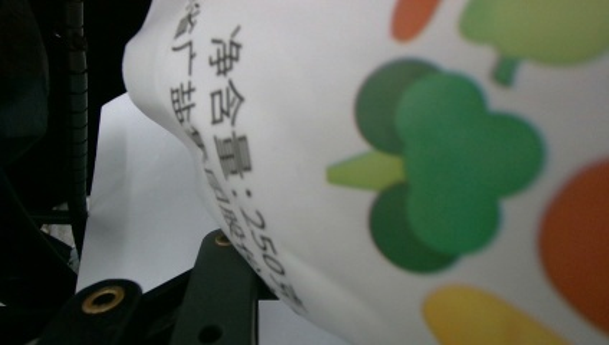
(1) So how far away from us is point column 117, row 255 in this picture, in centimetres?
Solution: That's 18.9cm.
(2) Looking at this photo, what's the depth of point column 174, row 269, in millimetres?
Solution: It's roughly 168mm from the lens.
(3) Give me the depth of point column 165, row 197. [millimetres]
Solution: Approximately 209mm.
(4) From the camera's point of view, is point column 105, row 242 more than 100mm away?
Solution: yes
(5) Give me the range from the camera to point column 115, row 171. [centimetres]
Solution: I'd estimate 25.0cm.
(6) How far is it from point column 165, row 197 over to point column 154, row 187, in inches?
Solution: I'd say 0.7in.
